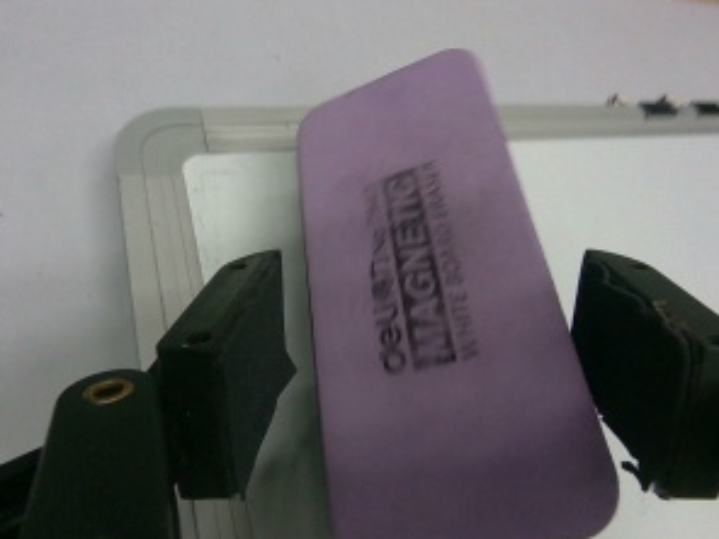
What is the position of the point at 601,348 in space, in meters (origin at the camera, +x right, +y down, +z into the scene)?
(0.040, 0.013, 0.085)

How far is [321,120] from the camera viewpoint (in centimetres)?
13.2

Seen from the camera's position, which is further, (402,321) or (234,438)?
(402,321)

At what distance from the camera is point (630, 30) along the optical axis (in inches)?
11.24

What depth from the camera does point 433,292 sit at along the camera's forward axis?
0.310ft

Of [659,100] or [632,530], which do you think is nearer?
[632,530]

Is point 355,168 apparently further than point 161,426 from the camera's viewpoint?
Yes

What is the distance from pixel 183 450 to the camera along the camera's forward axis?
0.237 feet

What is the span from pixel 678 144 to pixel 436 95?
0.16 metres

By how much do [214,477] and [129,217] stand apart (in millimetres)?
89

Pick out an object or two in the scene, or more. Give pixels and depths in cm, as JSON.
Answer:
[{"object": "purple eraser", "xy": [455, 309], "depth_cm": 9.3}]

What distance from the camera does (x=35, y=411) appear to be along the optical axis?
4.79 inches

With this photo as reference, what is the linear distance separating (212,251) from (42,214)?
49mm

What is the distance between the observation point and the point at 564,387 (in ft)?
0.27

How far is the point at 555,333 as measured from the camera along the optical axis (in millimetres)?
87

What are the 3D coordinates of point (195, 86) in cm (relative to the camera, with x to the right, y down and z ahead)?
(-5.7, -6.3, 18.5)

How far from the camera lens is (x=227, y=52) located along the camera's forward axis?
19.7cm

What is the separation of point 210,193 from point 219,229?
1.3cm
